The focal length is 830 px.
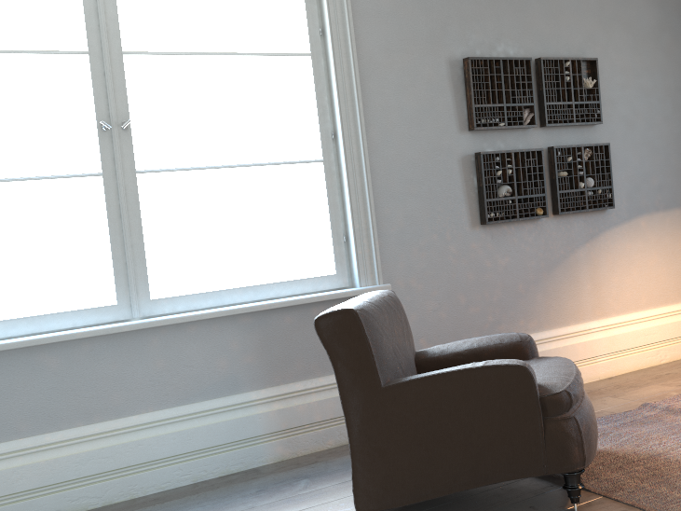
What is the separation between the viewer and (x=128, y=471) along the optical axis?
147 inches

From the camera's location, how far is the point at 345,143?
4.32 metres

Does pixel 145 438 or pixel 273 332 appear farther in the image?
pixel 273 332

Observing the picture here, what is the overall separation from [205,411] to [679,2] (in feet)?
13.8

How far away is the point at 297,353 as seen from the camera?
417 cm

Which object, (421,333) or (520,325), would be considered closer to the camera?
(421,333)

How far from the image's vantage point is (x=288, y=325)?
13.6 feet

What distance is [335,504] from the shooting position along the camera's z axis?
3291 mm

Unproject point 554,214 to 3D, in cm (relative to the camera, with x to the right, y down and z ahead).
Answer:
(130, -24, 495)

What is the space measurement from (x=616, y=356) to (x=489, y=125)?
5.47 feet

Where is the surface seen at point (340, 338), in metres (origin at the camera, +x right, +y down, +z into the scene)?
(0.00, 0.30, 2.97)

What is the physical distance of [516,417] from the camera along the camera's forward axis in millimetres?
2827

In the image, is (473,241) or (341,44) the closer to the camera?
(341,44)

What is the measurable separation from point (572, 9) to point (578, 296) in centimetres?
180

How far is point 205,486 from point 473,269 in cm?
189

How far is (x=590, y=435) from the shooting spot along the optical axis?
2.91 metres

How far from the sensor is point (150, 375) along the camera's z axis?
3836mm

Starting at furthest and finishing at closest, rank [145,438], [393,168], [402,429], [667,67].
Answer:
[667,67], [393,168], [145,438], [402,429]

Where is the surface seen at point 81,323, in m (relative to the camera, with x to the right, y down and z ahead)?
(-1.15, 0.30, 3.74)

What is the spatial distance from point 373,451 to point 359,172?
179 centimetres

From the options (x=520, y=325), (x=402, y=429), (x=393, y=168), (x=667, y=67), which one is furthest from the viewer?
(x=667, y=67)

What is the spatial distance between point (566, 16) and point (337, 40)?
1.66 m

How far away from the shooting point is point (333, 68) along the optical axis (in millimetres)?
4304
